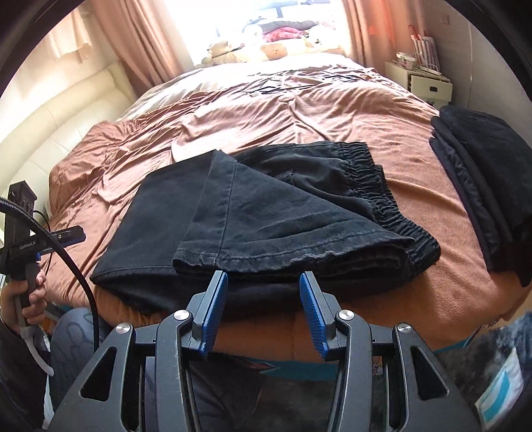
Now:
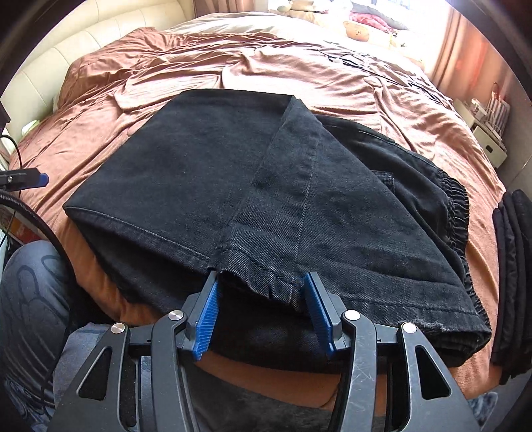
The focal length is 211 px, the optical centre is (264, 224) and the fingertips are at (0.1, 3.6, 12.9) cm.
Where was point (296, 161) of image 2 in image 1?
[219, 195]
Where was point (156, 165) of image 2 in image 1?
[144, 231]
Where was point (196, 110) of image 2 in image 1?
[159, 186]
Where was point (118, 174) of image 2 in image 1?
[121, 246]
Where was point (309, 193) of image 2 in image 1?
[228, 211]
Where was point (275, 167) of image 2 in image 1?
[206, 204]
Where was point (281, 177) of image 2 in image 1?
[210, 209]
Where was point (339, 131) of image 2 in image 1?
[252, 159]
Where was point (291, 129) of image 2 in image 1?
[214, 176]
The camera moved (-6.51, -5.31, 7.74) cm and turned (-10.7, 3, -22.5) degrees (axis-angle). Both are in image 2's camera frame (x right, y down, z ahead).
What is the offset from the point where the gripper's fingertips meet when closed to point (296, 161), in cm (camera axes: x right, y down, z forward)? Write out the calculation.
Same point in image 1: (219, 195)
Lens distortion: small
Without the rotation = (219, 195) rotated by (10.7, -3, 22.5) degrees = (228, 135)
Parallax in x = 228 − 296 = -68 px
Pixels from centre = 228 − 264 = -36 px
Depth = (focal length × move right − pixels from centre × move ahead) / parallax = (211 × (-6.51) − (-36) × 7.74) / (-68) = (-1373.61 − (-278.64)) / (-68) = -1094.97 / (-68) = 16.1 cm
Right of the camera ≈ 2.6 cm
Down from the camera ≈ -5.0 cm
From the fingertips = (right, down, depth) − fingertips = (2.6, -5.0, 16.1) − (0.1, 3.6, 12.9) = (2.5, -8.6, 3.2) cm
Between the fingers? no
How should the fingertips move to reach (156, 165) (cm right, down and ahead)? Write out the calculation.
Same point in image 1: (144, 231)
Lens distortion: significant, but it mostly cancels in the depth
Without the rotation = (144, 231) rotated by (10.7, -3, 22.5) degrees = (140, 140)
Parallax in y = 140 − 165 = -25 px
Pixels from centre = 140 − 224 = -84 px
Depth = (focal length × move down − pixels from centre × move ahead) / parallax = (211 × (-5.31) − (-84) × 7.74) / (-25) = (-1120.41 − (-650.16)) / (-25) = -470.25 / (-25) = 18.8 cm
Right of the camera ≈ -10.9 cm
Down from the camera ≈ -6.0 cm
From the fingertips = (right, down, depth) − fingertips = (-10.9, -6.0, 18.8) − (0.1, 3.6, 12.9) = (-11.0, -9.6, 5.9) cm
Between the fingers? no
